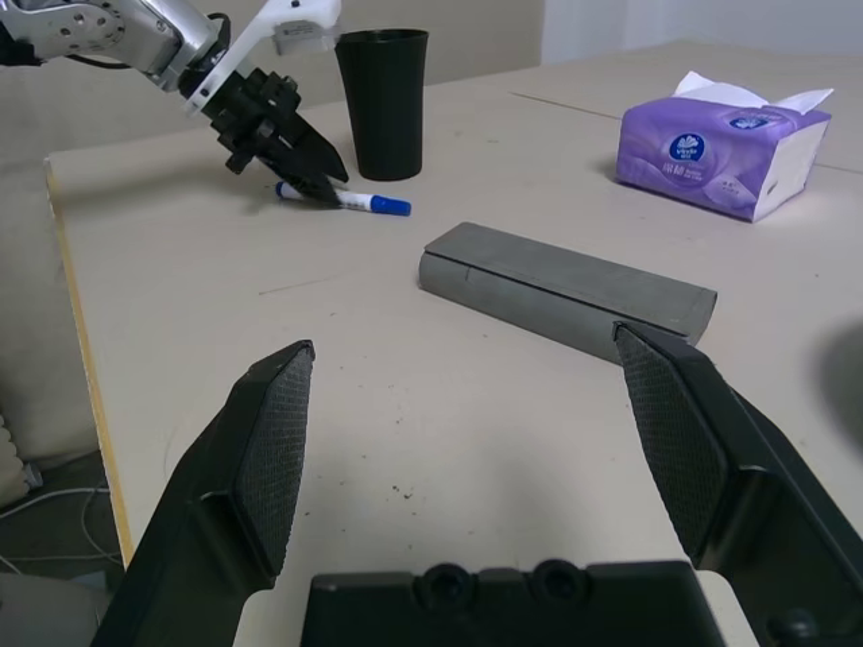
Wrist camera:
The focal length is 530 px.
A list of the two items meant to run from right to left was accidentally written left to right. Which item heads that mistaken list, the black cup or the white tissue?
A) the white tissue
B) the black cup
B)

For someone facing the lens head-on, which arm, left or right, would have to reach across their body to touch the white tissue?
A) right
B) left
A)

